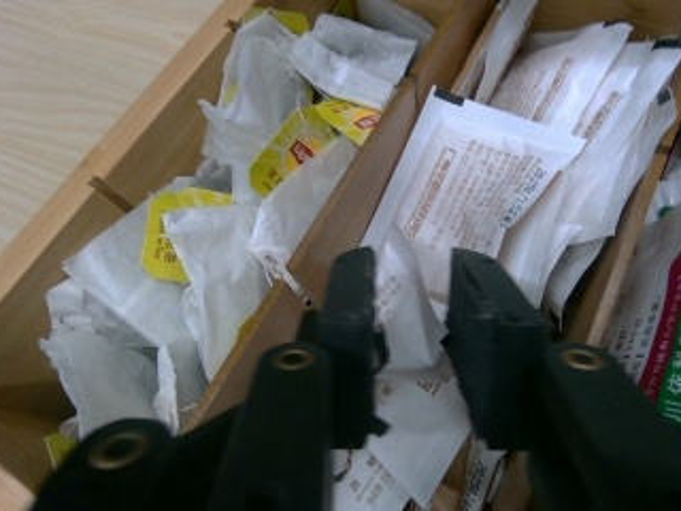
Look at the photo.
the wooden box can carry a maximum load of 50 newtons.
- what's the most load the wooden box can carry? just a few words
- 50 newtons
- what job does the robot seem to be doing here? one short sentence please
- it seems to be picking up or placing a white packet in a divided wooden box.
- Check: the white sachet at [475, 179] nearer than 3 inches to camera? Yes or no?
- no
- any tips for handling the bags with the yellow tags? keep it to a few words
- grip gently, don't tear the paper
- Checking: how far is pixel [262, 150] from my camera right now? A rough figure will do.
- Somewhere near 6 inches.
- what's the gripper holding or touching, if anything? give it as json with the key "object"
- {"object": "white paper packet"}
